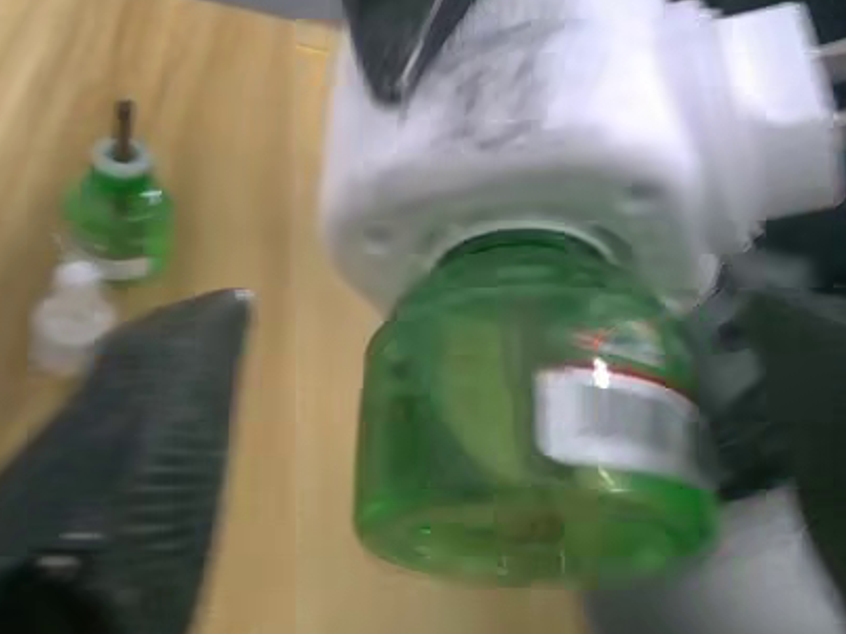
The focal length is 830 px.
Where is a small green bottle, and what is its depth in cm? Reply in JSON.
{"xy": [120, 210], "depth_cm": 30.5}
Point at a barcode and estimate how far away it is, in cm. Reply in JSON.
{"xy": [614, 420], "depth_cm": 8.5}
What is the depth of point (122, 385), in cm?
7.1
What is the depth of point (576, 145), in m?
0.094
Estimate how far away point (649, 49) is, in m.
0.107
